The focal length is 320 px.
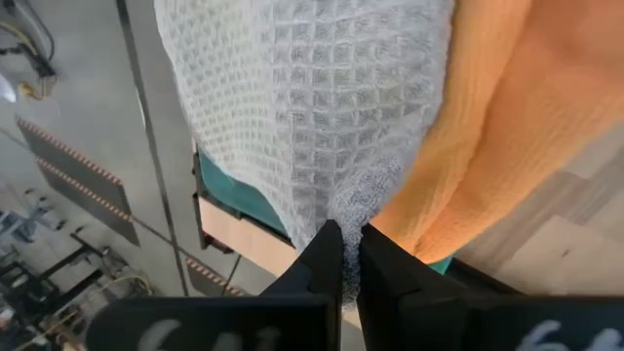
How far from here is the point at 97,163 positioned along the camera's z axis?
8.789 feet

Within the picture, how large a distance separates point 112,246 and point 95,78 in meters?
2.449

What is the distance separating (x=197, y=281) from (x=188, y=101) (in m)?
3.196

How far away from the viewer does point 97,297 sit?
3.773 m

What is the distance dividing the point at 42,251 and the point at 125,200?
2467mm

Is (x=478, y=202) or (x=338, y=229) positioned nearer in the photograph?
(x=338, y=229)

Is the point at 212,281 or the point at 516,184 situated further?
the point at 212,281

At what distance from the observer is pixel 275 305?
35mm

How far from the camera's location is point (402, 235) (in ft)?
0.429

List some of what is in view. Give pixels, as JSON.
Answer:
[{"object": "pale grey towel", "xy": [312, 117]}, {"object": "orange towel", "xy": [487, 146]}]

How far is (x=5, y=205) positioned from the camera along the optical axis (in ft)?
12.919

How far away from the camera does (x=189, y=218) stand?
2402mm

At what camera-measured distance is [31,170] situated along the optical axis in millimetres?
3551

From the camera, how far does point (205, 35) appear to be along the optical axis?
0.154 meters

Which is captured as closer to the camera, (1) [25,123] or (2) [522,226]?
(2) [522,226]

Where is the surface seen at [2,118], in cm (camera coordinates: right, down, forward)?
(-309.2, -59.8, 309.9)

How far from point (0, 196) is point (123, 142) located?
10.213ft

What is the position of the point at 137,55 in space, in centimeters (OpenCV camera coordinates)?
(-93.8, -65.7, 165.9)
